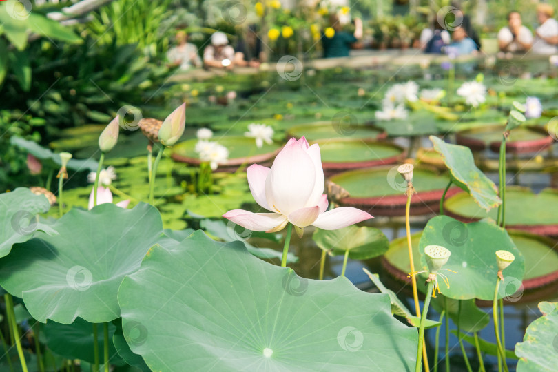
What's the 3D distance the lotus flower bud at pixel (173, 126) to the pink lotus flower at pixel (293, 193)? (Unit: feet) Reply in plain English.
I'd say 1.1 ft.
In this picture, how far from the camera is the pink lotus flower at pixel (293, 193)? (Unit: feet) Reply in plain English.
Maybe 4.3 ft.
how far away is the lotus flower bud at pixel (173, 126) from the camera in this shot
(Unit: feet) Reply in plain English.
Close to 4.9 ft.
